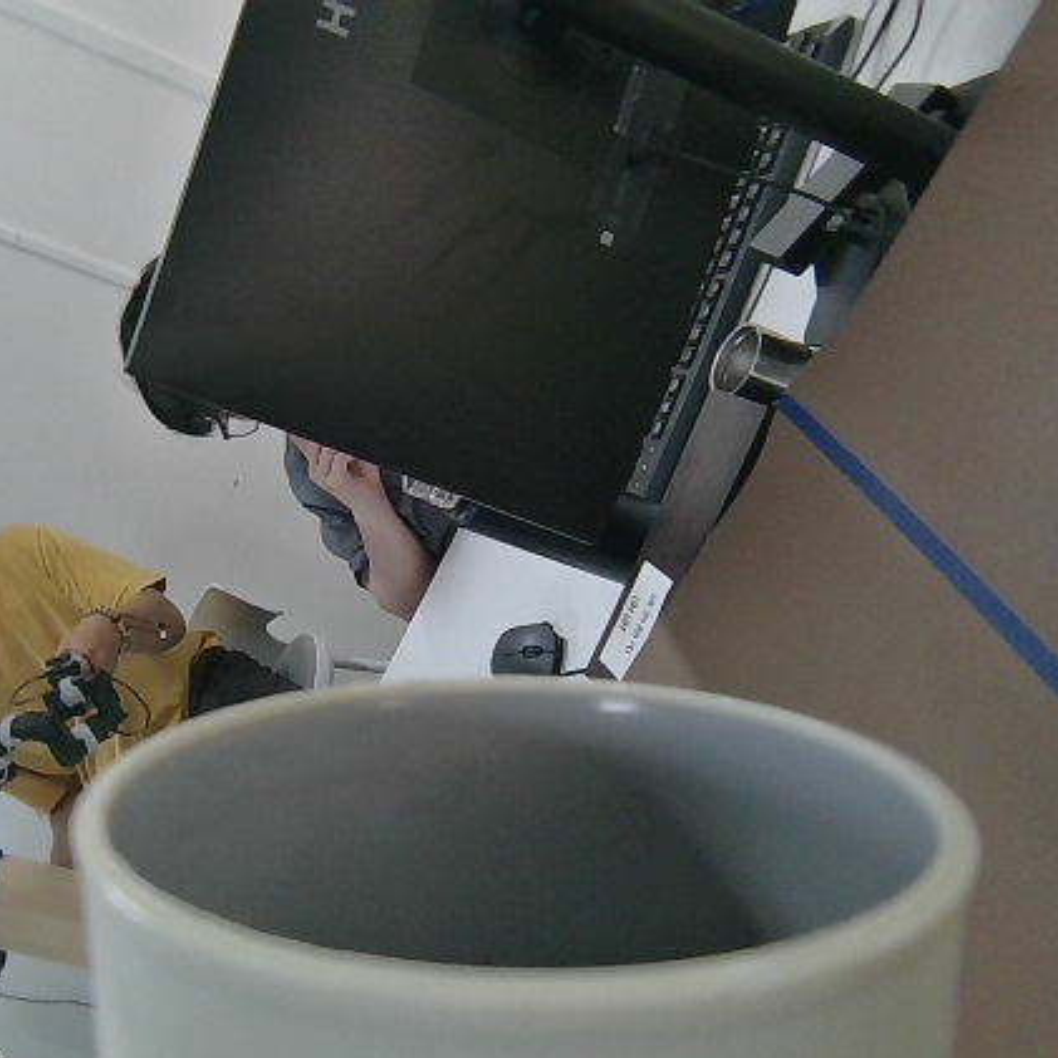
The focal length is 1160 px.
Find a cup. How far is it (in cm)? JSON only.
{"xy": [521, 1008], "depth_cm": 8.0}
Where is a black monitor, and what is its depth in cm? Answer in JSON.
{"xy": [471, 227], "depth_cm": 68.3}
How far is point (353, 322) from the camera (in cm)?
67.4
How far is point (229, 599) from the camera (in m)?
2.164
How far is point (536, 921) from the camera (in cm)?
15.5
